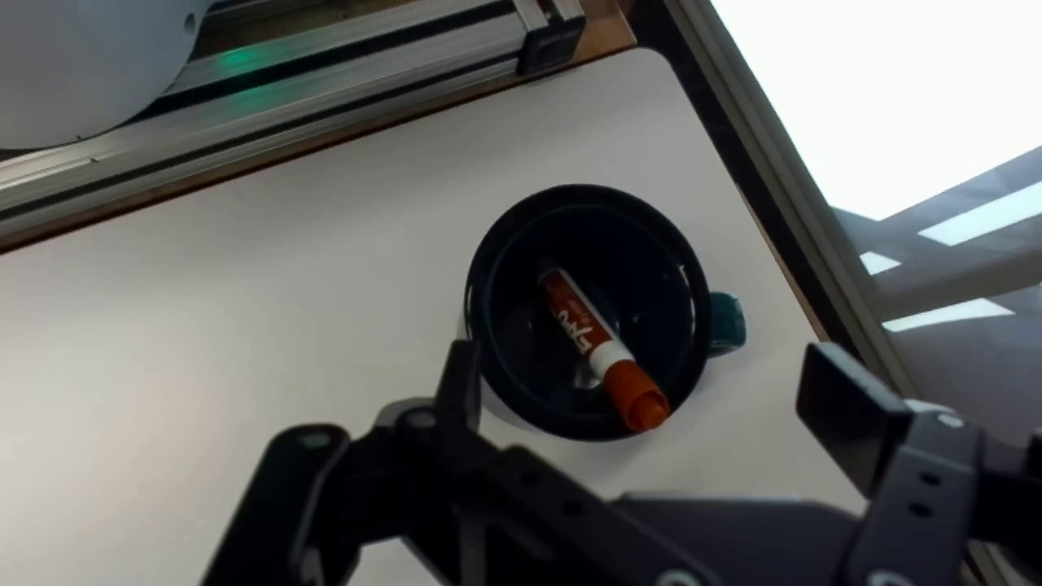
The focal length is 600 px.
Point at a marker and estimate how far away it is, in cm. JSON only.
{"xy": [638, 400], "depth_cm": 23.8}
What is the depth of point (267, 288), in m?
0.30
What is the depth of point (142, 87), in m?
0.27
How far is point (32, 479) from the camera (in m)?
0.27
